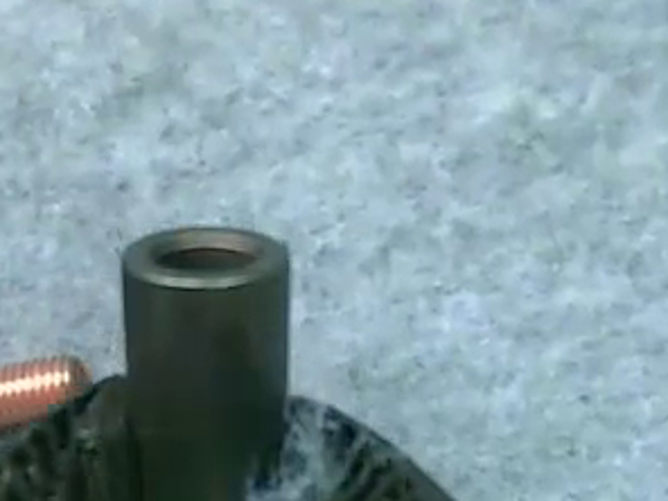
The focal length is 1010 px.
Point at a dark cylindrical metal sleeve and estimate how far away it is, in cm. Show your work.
Location: (208, 289)
Endpoints: (127, 399), (285, 399)
Size in the image = 285 − 127 = 158 px
True size ≈ 1.7 cm
Depth = focal length × true size ÷ size in the image = 1010 × 1.7 ÷ 158 = 10.9 cm
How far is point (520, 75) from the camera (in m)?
0.15
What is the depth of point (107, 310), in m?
0.16
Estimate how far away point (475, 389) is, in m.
0.15
